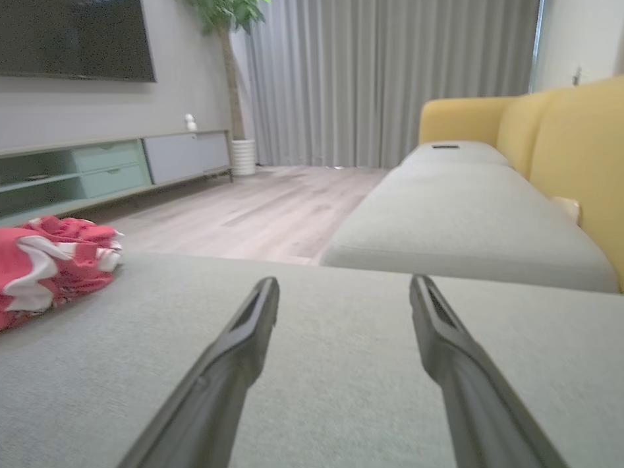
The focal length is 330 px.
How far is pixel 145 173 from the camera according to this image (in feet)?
7.934

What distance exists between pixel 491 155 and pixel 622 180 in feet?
3.935

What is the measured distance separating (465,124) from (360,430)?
2.831 metres

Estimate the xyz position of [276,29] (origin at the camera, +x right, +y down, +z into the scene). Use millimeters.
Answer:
(-388, -2267, 3810)

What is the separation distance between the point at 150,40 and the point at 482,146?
107.19 inches

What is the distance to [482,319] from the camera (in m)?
0.313

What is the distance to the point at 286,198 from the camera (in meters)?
2.608

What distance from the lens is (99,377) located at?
0.937 ft

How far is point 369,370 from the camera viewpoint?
25.7 cm

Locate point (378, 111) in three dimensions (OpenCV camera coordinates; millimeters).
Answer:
(743, -1353, 3664)

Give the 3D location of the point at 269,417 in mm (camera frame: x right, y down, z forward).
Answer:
(-31, 132, 226)

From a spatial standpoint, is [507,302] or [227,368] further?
[507,302]

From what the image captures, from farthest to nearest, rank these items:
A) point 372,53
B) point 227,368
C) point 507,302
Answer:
point 372,53 > point 507,302 > point 227,368

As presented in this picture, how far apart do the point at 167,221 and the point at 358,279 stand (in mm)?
1999

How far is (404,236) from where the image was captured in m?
0.652

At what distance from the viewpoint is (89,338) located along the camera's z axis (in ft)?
1.126

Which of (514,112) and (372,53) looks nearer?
(514,112)

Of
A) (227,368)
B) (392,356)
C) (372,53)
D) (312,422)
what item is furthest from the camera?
(372,53)

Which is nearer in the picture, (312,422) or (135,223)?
(312,422)

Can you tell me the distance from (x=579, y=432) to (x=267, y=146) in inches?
171.39

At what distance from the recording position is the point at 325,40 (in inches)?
143.25

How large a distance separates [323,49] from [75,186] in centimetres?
282.3

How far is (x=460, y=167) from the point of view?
126.9 centimetres
